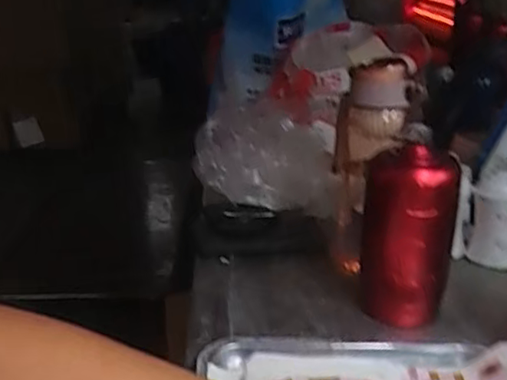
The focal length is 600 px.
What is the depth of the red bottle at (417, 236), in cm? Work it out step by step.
Edges: (417, 143), (399, 327)
True size ≈ 17.3 cm
Size in pixels = √((417 − 399)² + (327 − 143)²) = 185 px
Depth = focal length × true size ÷ size in pixels = 600 × 17.3 ÷ 185 = 56.1 cm
